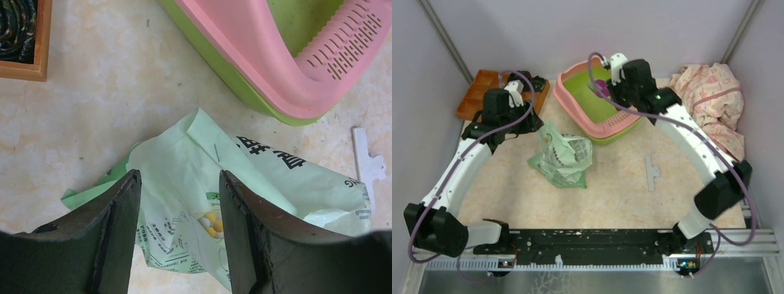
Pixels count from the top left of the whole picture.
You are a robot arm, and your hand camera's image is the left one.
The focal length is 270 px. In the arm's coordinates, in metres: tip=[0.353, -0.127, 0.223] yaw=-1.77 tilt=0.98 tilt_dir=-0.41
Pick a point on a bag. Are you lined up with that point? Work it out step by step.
Bag: at (281, 174)
Where the gripper would land if lowered straight down: (157, 173)
Error right in the picture ~ 0.105 m
Error up in the picture ~ -0.001 m
Picture right, in the arm's axes = (cos(yaw), sin(yaw)) = (cos(-1.77), sin(-1.77)) = (-0.198, -0.980)
Picture up, in the arm's axes = (-sin(yaw), cos(yaw)) = (0.980, -0.198)
Move = error right * picture right + error up * picture up = 0.105 * (-0.198, -0.980) + (-0.001) * (0.980, -0.198) = (-0.022, -0.103) m
Goal = tip + move = (0.353, -0.127) + (-0.022, -0.103) = (0.331, -0.230) m
Distance to move = sqrt((-0.022)**2 + (-0.103)**2) = 0.105 m
Lined up (within 0.02 m)? 0.105 >= 0.02, so no
